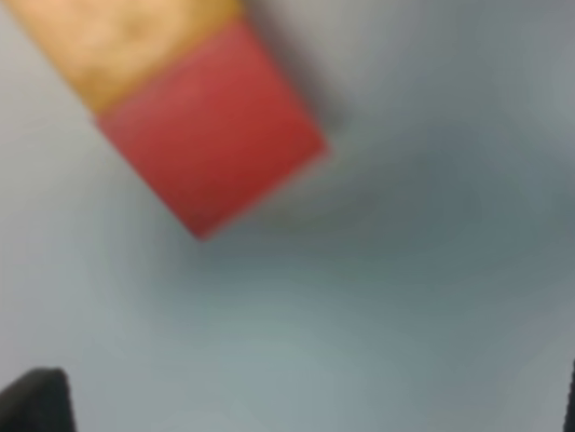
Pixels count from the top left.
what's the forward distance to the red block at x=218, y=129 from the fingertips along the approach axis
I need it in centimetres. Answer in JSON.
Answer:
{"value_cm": 5.7}
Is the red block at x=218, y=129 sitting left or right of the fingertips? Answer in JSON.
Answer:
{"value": "left"}
